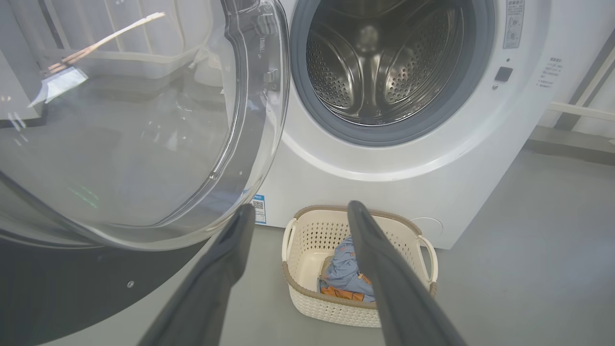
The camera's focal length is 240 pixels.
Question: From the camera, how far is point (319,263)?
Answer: 23.0 inches

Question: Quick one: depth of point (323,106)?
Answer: 18.6 inches

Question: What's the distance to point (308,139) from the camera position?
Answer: 19.3 inches

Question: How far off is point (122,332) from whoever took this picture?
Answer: 17.1 inches

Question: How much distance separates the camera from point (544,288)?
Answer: 21.8 inches

